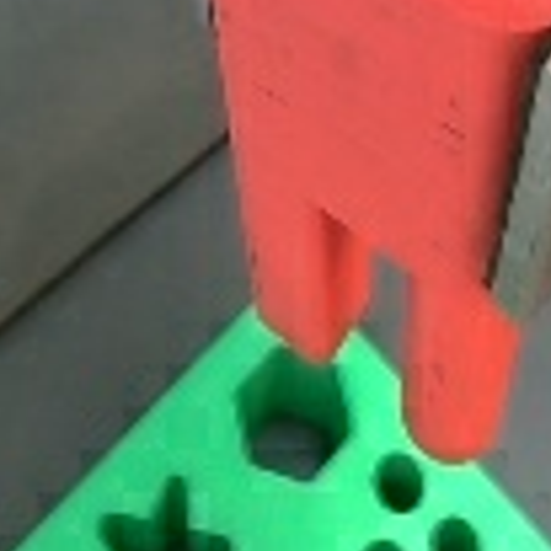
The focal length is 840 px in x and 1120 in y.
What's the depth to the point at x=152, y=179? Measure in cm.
48.4 cm.
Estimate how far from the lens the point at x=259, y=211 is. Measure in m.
0.185 m.
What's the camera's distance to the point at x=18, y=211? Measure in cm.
44.1 cm.
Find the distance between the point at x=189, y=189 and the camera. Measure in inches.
19.4 in.
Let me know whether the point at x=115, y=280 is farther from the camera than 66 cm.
No.
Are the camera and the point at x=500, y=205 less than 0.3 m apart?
Yes.
